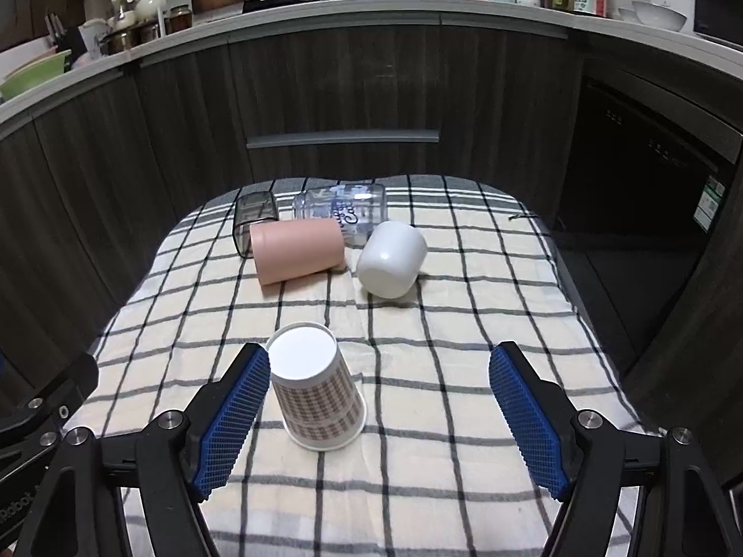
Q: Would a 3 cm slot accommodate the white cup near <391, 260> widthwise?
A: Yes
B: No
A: B: No
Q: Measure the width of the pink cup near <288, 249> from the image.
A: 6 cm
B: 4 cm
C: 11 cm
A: A: 6 cm
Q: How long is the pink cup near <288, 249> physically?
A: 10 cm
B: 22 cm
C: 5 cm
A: A: 10 cm
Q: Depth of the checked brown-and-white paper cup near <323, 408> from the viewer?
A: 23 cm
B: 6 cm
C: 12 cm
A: A: 23 cm
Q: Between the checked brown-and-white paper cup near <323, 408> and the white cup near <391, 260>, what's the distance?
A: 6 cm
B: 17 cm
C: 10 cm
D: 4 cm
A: B: 17 cm
